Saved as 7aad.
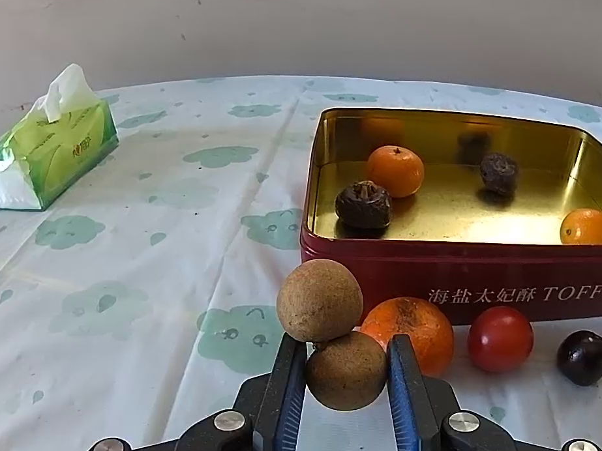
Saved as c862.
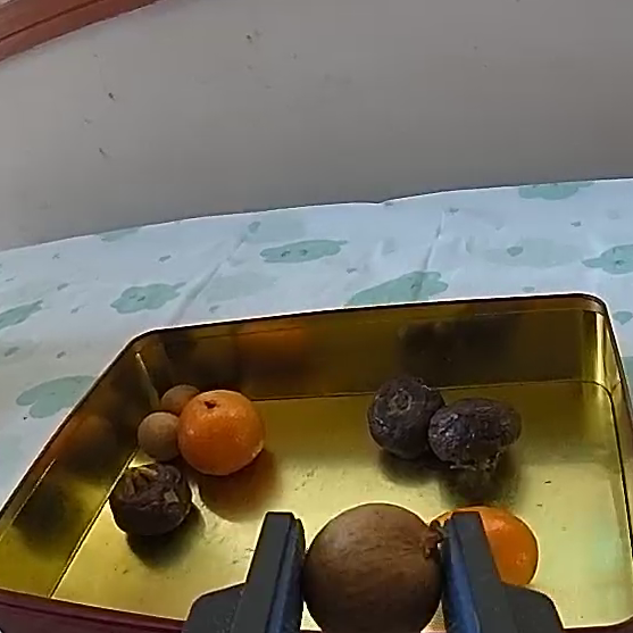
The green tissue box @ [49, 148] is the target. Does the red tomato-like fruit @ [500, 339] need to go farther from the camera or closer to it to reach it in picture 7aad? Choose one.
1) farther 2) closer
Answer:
1
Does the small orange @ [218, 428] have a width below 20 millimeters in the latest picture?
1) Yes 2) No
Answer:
2
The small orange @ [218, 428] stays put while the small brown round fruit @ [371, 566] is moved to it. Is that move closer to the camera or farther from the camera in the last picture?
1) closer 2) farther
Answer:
2
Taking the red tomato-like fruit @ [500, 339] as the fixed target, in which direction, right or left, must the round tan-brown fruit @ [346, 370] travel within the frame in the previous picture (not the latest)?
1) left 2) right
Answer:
2
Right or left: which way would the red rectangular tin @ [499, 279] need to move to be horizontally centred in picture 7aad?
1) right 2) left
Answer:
2
